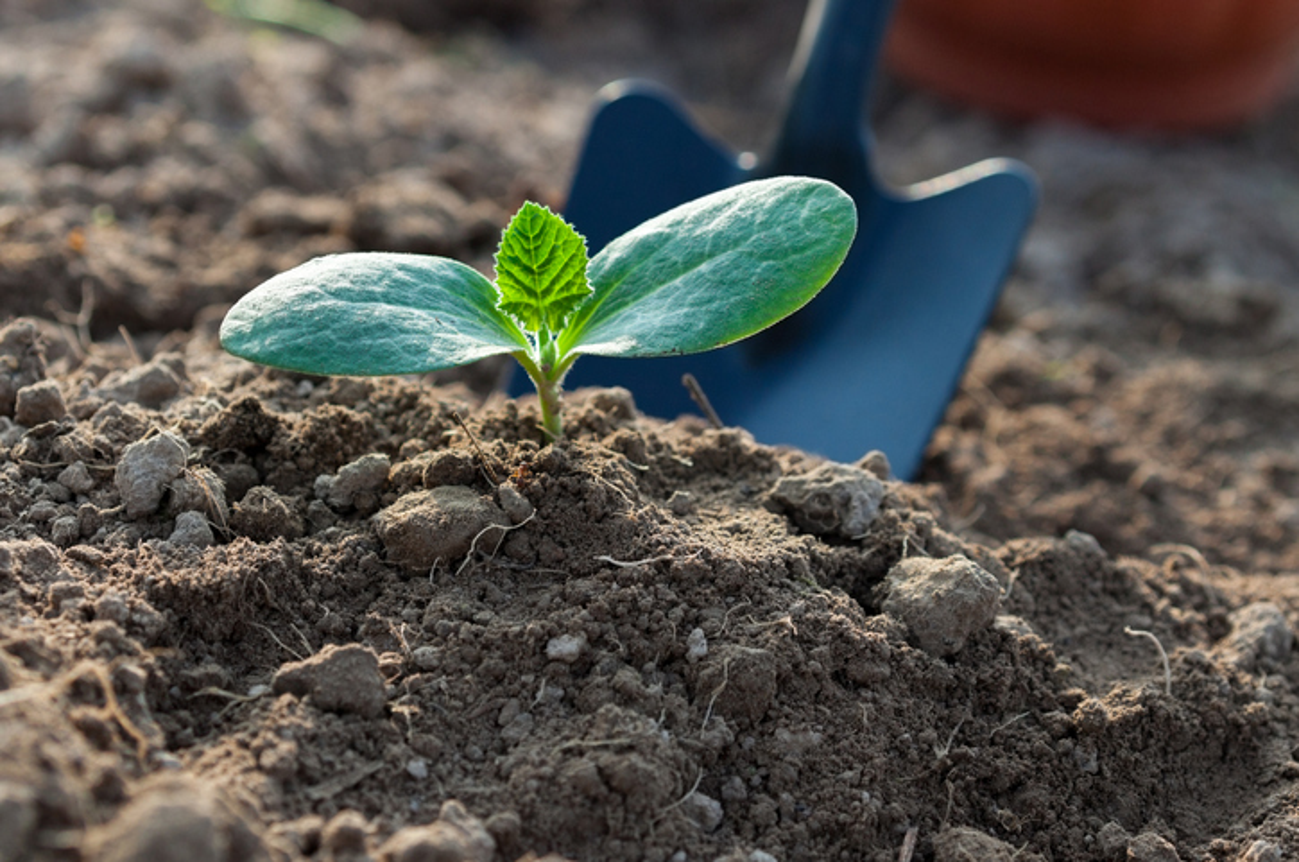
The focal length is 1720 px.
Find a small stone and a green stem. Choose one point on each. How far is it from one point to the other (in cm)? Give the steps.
Small stone: at (436, 525), depth ≈ 25.6 cm
Green stem: at (545, 393), depth ≈ 27.1 cm
Difference in the image plane ≈ 2.5 cm
Depth difference = 27.1 − 25.6 = 1.5 cm
Straight-line distance = √(difference in the image plane² + depth difference²) = √(2.5² + 1.5²) = 2.9 cm
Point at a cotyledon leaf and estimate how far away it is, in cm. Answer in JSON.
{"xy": [371, 318], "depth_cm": 25.0}
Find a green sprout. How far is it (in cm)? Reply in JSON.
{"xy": [559, 291], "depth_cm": 26.3}
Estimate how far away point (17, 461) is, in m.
0.267
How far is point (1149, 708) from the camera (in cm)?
26.6
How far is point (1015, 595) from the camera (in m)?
0.284
